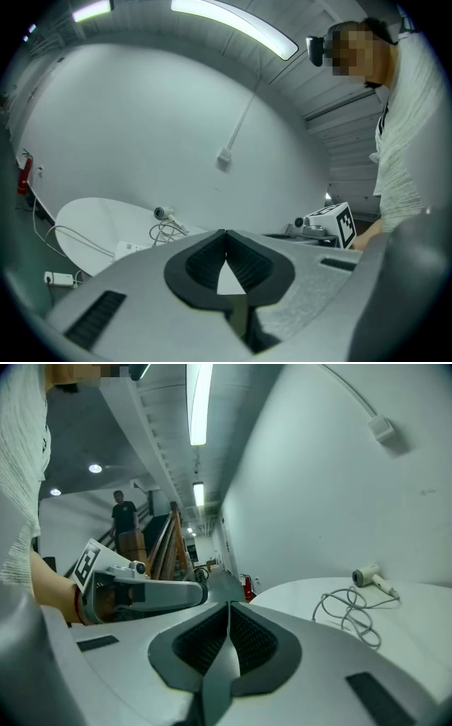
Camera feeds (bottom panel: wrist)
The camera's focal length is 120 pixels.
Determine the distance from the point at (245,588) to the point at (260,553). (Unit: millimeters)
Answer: 805 millimeters
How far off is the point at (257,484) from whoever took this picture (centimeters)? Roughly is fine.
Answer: 128 centimeters
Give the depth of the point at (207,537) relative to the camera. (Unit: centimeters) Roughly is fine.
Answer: 448 centimeters
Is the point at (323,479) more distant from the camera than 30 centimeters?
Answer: yes
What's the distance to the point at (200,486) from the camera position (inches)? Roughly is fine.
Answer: 88 inches
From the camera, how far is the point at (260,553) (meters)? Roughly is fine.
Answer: 1.61 meters
